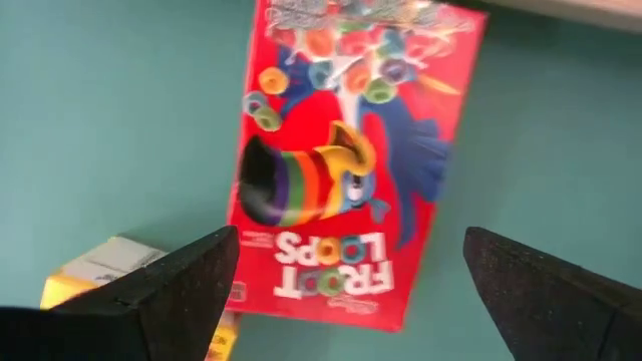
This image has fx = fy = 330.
**Question:** Estimate depth: the point at (128, 192). Round it. Tell me briefly.
**Answer:** Somewhere near 15 centimetres.

**Question:** Estimate depth: the red box near (346, 161). Round it. Tell me briefly.
**Answer:** Somewhere near 11 centimetres.

**Question:** Estimate depth: the point at (144, 105). Round it. Tell me briefly.
**Answer:** Somewhere near 14 centimetres.

**Question:** Estimate depth: the yellow box near (95, 276). Round it. Tell me briefly.
**Answer:** Somewhere near 12 centimetres.

**Question:** Estimate depth: the point at (431, 39). Round it. Tell me briefly.
**Answer:** Somewhere near 11 centimetres.

